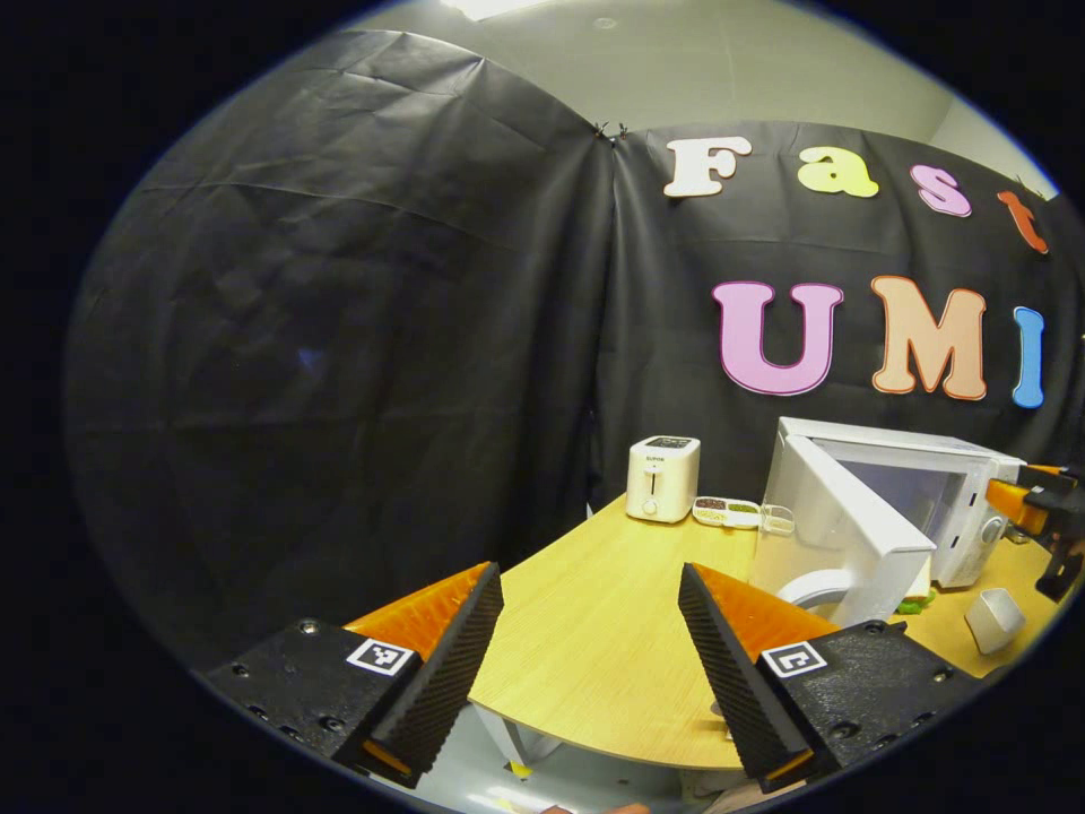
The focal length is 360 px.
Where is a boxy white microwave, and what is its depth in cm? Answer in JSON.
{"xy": [876, 507], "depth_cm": 15.0}
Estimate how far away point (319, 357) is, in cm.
37.0
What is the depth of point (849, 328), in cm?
62.6
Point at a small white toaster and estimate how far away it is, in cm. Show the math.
Location: (660, 456)
Edges: (627, 475), (696, 482)
Apparent size = sqrt((696 - 627)^2 + (482 - 475)^2) = 69 px
True size ≈ 13.4 cm
Depth = focal length * true size / apparent size = 360 * 13.4 / 69 = 69.9 cm
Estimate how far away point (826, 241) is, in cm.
63.0
